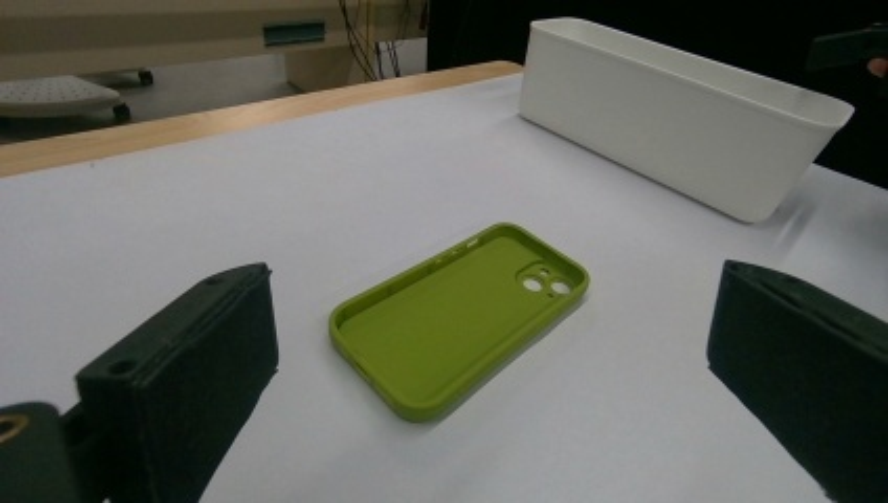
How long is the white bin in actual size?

about 253 millimeters

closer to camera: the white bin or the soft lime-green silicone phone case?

the soft lime-green silicone phone case

